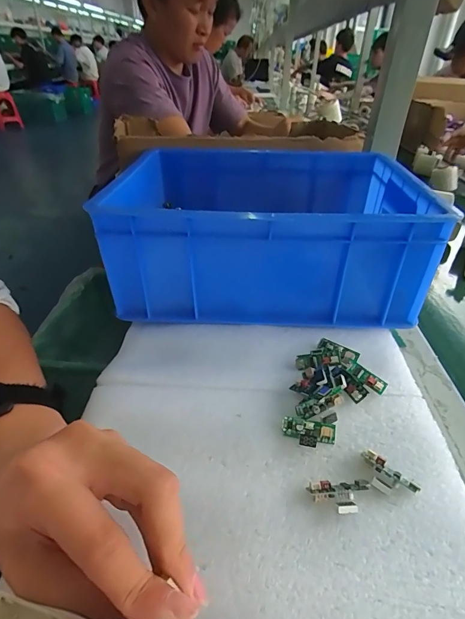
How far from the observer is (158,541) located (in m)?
0.149

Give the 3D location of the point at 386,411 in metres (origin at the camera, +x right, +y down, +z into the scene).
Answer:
(0.122, 0.081, 0.278)

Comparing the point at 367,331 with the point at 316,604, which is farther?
the point at 367,331

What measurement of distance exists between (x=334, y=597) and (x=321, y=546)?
0.024m

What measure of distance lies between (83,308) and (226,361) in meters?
0.887

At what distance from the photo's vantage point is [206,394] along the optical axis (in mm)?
296

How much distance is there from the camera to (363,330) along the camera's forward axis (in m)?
0.372

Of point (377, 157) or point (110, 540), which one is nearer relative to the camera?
point (110, 540)

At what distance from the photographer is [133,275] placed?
0.362 metres

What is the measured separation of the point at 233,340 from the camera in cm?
36.3

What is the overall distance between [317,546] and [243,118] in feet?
4.113

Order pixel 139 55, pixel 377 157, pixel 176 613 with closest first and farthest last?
pixel 176 613
pixel 377 157
pixel 139 55

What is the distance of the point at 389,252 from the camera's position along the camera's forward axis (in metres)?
0.324

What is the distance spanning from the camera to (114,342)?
3.430ft

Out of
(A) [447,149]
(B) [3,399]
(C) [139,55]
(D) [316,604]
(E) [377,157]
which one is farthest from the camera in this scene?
(A) [447,149]

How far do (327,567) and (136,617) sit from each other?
11.0cm

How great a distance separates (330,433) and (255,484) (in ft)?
0.212

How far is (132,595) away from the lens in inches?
5.28

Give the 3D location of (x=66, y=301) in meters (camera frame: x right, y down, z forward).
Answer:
(-0.505, -0.024, 1.097)

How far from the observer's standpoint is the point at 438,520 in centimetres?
21.3

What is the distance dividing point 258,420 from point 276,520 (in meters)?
0.075

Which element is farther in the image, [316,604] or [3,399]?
[3,399]

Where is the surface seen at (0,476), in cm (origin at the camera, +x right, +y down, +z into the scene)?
(-12.3, 8.9, 19.1)
